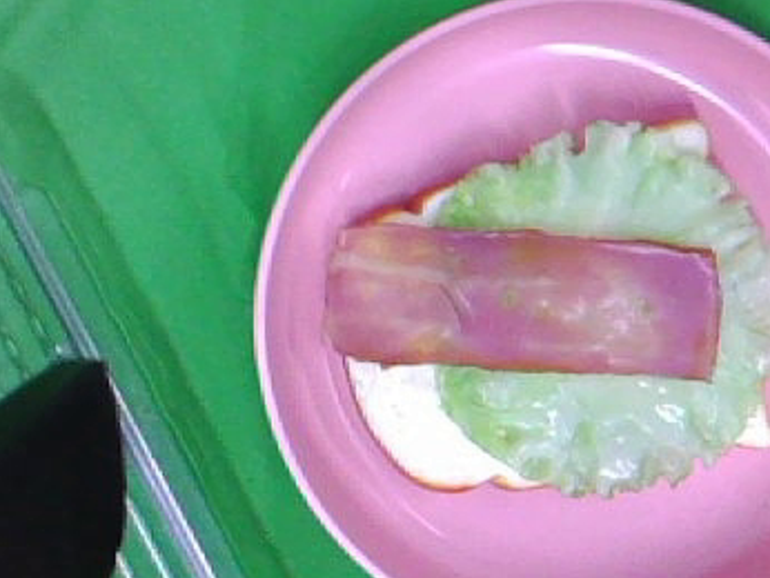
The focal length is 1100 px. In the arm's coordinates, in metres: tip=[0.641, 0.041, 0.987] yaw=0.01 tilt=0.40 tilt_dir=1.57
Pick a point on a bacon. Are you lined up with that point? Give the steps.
Bacon: pixel (524, 303)
Where the gripper would land: (464, 271)
Offset right in the image ≈ 0.019 m
Offset up in the image ≈ -0.009 m
Image right, in the arm's axes = (cos(yaw), sin(yaw)) = (cos(0.01), sin(0.01)) = (1.000, 0.010)
Image up, in the arm's axes = (-sin(yaw), cos(yaw)) = (-0.010, 1.000)
Move = offset right × image right + offset up × image up = 0.019 × (1.000, 0.010) + (-0.009) × (-0.010, 1.000) = (0.019, -0.009) m
Goal = tip + move = (0.641, 0.041) + (0.019, -0.009) = (0.660, 0.032) m
Distance to move = √(0.019² + (-0.009)²) = 0.021 m
Lined up (within 0.02 m)? 0.021 ≥ 0.02, so no
